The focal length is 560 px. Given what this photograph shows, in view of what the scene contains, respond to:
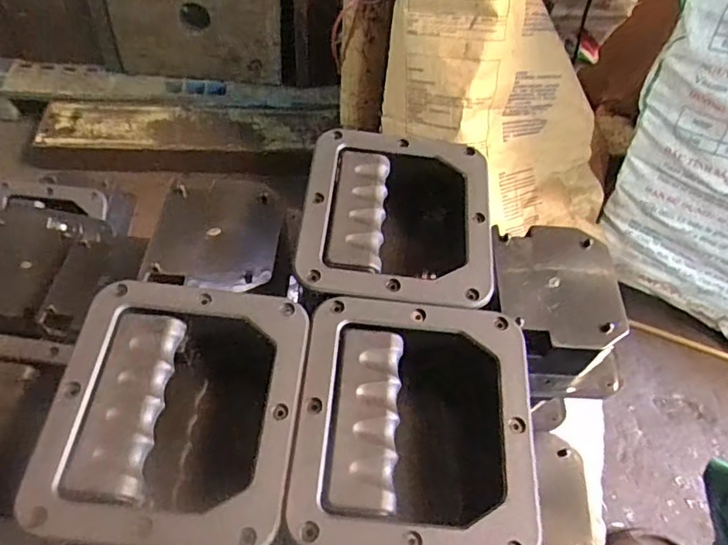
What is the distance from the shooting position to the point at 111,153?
106.2 centimetres

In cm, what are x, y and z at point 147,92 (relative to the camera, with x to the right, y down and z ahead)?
(-44.7, -37.1, 115.7)

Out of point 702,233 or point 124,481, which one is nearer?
point 124,481

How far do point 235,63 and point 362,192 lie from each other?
0.874 meters

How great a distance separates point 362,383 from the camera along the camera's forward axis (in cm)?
32.9

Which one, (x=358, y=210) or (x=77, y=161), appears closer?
(x=358, y=210)

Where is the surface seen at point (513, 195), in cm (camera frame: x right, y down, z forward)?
(24.1, -12.5, 90.6)

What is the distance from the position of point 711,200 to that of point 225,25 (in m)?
0.923

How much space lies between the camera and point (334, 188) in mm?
409

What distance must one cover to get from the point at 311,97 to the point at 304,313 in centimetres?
91.1

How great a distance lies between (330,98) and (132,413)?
0.967 metres

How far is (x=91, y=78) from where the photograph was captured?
114.4 centimetres

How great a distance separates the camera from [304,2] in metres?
1.061

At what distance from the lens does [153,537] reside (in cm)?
27.8

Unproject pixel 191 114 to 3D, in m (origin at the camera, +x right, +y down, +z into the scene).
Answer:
(-0.349, -0.320, 1.134)

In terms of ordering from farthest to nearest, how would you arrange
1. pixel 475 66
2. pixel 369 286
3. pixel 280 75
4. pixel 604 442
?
pixel 280 75, pixel 604 442, pixel 475 66, pixel 369 286

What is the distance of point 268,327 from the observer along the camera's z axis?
346mm

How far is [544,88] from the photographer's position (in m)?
0.849

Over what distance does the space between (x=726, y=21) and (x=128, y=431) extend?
82.3cm

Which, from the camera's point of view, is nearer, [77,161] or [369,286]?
[369,286]

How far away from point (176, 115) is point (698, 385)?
1.084 m

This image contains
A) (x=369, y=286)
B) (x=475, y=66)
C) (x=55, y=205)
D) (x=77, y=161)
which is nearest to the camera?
(x=369, y=286)

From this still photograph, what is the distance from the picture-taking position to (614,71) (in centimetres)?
117.4
